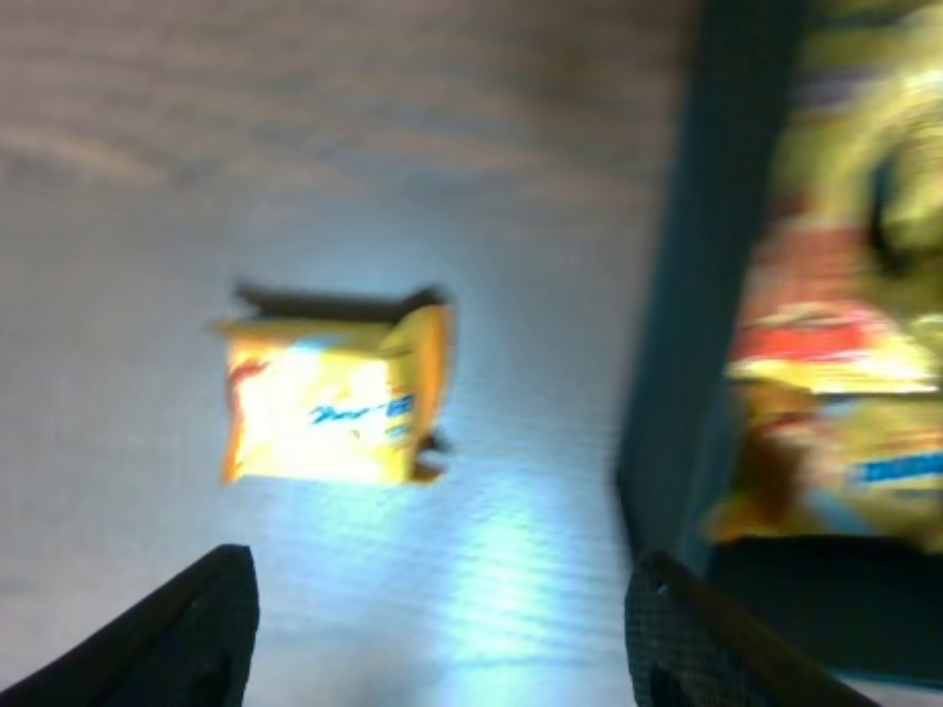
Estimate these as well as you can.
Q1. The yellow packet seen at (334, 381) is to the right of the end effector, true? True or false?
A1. False.

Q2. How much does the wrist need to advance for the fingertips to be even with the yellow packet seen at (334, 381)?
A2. Roughly 0.107 meters.

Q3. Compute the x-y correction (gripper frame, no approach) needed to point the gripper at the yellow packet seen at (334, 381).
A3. Left by 0.032 meters, then down by 0.025 meters.

